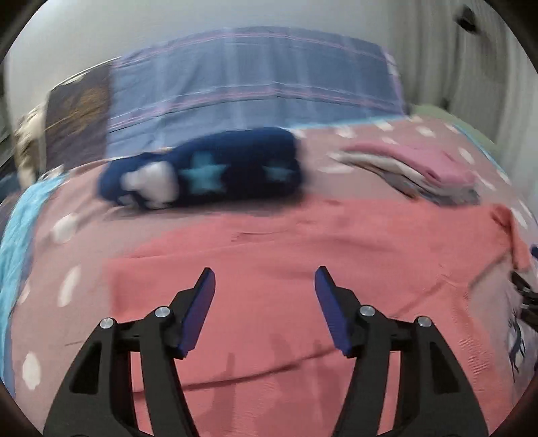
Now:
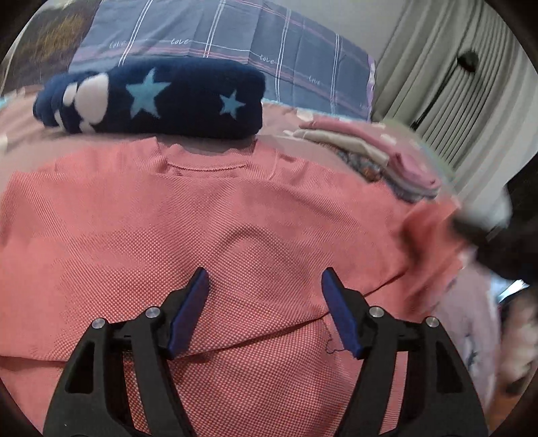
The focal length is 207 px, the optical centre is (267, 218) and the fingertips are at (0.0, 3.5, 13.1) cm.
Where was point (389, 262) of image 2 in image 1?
[428, 277]
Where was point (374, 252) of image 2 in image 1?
[414, 271]
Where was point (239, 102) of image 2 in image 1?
[279, 168]
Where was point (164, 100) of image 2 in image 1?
[225, 179]
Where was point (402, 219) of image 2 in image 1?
[439, 230]
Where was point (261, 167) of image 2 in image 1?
[314, 219]
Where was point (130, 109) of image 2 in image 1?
[198, 189]
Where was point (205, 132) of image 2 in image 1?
[264, 196]
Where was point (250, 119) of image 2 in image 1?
[292, 179]
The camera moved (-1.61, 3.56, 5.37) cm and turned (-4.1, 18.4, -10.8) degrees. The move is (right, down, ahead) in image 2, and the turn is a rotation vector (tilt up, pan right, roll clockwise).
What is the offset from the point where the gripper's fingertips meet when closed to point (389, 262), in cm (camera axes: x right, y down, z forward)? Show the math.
Same point in image 1: (428, 277)
Lens distortion: too large to triangulate
Estimated depth ≈ 17.1 cm
Right of the camera ≈ 11.8 cm
Down from the camera ≈ 4.2 cm
Offset = (right, down, depth) - fingertips = (11.8, 4.2, 17.1) - (0.0, 3.5, 13.1) = (11.8, 0.7, 4.0) cm
If I closed now, would that point be between the fingertips? no
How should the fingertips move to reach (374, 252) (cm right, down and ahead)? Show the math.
Same point in image 1: (414, 271)
Lens distortion: too large to triangulate
Estimated depth ≈ 17.3 cm
Right of the camera ≈ 10.0 cm
Down from the camera ≈ 3.1 cm
Offset = (right, down, depth) - fingertips = (10.0, 3.1, 17.3) - (0.0, 3.5, 13.1) = (10.0, -0.4, 4.2) cm
If I closed now, would that point be between the fingertips? no
